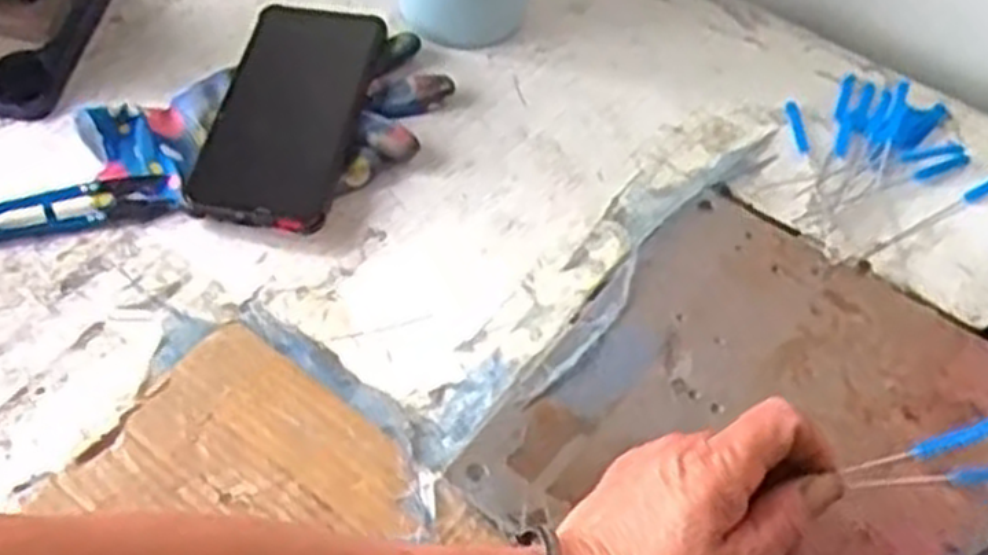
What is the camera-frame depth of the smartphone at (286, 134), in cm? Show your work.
Edges: (324, 10), (247, 227)
Real span across the line of sight ≈ 12.6 cm
Span in the image = √((324 − 247)² + (227 − 10)²) = 230 px
Focal length ≈ 1080 px
Distance from the camera = focal length × real span ÷ span in the image = 1080 × 12.6 ÷ 230 = 59.2 cm
